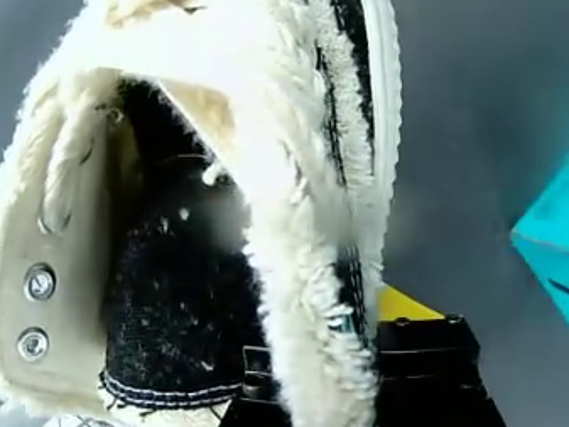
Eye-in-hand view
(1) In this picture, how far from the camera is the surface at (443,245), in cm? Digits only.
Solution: 28.1
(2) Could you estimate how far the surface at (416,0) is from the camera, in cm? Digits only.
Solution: 25.1
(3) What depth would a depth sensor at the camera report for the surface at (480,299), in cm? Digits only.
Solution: 28.5
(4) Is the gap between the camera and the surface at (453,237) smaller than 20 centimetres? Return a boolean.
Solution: false
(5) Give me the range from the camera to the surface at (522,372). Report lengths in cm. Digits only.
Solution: 29.4
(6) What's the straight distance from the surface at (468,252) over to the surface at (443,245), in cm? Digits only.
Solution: 2.6
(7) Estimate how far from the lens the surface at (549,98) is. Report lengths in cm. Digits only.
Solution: 25.0
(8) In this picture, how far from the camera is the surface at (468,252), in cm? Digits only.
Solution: 28.0
